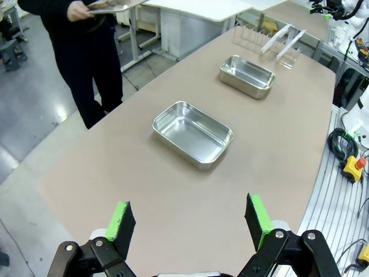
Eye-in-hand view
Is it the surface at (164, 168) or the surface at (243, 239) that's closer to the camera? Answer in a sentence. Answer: Between the surface at (243, 239) and the surface at (164, 168), the nearer to the camera turns out to be the surface at (243, 239).
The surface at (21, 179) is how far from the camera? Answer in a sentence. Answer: The distance between the lens and the surface at (21, 179) is 132.8 cm.
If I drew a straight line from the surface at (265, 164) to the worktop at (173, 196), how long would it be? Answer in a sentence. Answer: The distance from the surface at (265, 164) to the worktop at (173, 196) is 26.0 cm.
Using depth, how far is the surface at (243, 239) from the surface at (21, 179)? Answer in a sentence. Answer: As the crow flies, the surface at (243, 239) to the surface at (21, 179) is 176.7 cm.
